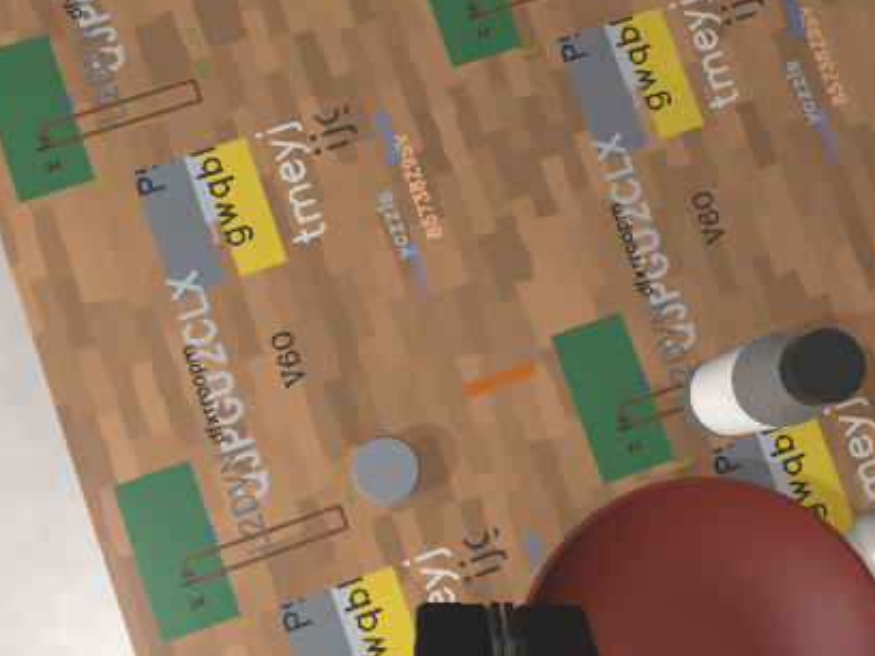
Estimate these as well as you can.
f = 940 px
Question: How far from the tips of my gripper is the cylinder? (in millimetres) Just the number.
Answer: 273

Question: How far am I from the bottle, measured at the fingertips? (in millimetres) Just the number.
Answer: 250

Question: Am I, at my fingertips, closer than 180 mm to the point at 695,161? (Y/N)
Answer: N

